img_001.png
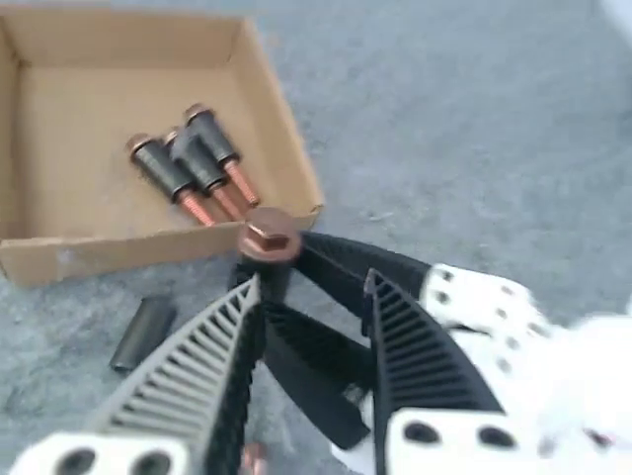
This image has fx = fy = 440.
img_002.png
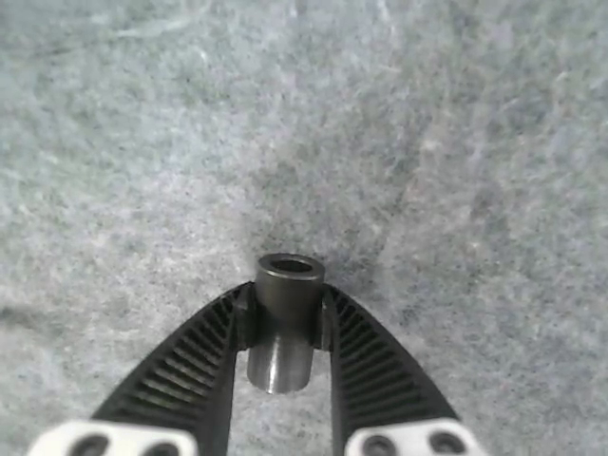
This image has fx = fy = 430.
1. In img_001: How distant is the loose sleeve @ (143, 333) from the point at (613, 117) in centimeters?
44.5
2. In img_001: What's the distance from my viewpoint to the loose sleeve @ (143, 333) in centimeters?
19.7
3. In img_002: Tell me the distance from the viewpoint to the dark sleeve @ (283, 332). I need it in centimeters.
11.1
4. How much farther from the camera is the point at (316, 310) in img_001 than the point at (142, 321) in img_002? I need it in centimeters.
10.8
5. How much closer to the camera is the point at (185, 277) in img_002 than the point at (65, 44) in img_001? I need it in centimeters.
13.0
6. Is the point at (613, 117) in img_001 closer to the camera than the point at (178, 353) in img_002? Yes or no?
no
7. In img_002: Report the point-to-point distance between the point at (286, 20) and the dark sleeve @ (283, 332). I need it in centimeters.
8.0
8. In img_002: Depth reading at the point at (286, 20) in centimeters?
10.9
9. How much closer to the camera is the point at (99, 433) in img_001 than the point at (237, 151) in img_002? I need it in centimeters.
4.1
